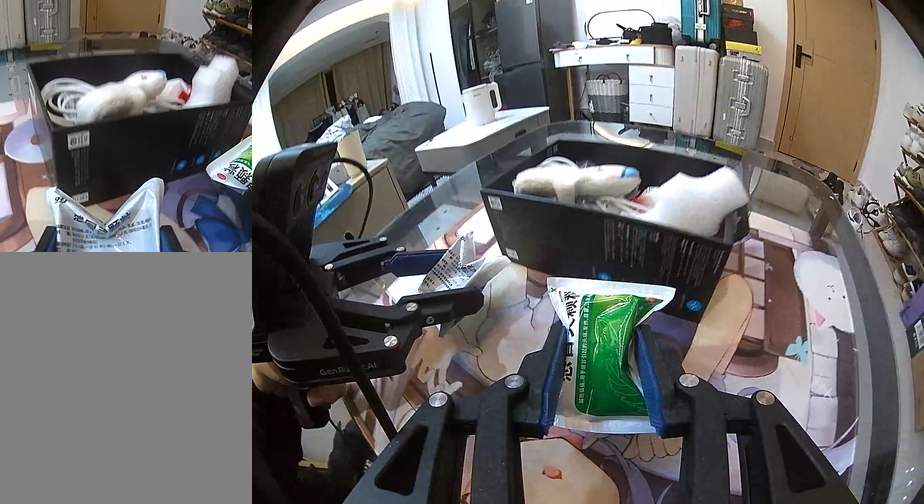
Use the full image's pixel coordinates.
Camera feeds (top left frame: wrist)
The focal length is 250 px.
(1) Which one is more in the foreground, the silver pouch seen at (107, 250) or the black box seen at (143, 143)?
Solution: The silver pouch.
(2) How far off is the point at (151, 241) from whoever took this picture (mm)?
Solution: 111 millimeters.
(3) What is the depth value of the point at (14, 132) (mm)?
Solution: 241 millimeters.
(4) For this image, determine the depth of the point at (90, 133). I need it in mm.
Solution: 139 millimeters.
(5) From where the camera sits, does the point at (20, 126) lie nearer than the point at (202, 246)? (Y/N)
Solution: N.
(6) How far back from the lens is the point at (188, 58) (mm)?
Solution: 270 millimeters.
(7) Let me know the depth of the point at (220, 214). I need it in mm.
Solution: 182 millimeters.
